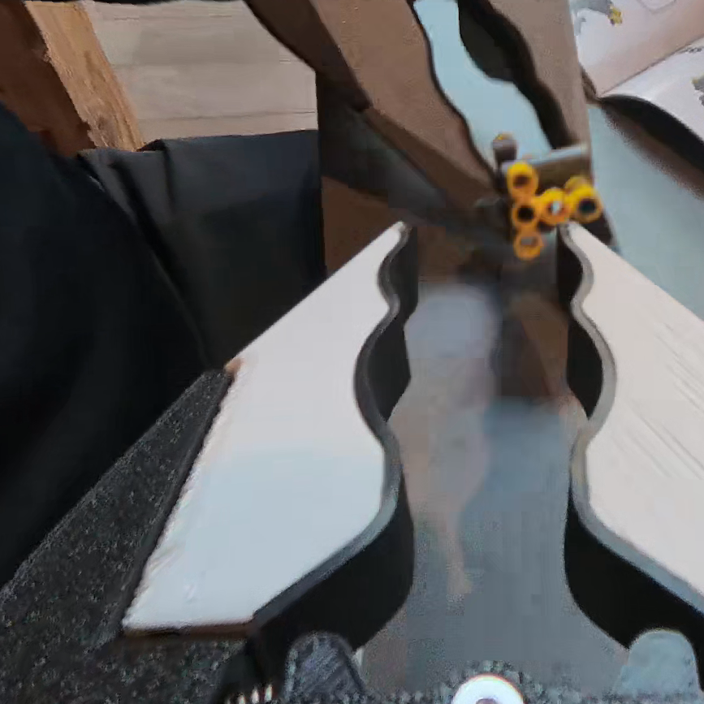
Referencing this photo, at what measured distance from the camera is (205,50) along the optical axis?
4.428 ft

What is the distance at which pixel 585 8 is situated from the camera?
260 millimetres

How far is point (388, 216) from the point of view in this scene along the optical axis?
9.15 inches

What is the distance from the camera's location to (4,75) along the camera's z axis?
35.36 inches

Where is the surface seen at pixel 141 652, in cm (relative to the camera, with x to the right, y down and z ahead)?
(-1.8, 2.7, 6.8)

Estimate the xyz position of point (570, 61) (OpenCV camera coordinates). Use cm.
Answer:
(6.9, -9.1, 18.7)

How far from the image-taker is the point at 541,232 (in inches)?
6.95

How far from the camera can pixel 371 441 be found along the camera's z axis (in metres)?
0.084

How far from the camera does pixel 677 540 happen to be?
66 mm

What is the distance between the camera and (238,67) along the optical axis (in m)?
1.318

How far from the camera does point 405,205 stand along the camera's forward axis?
9.22 inches
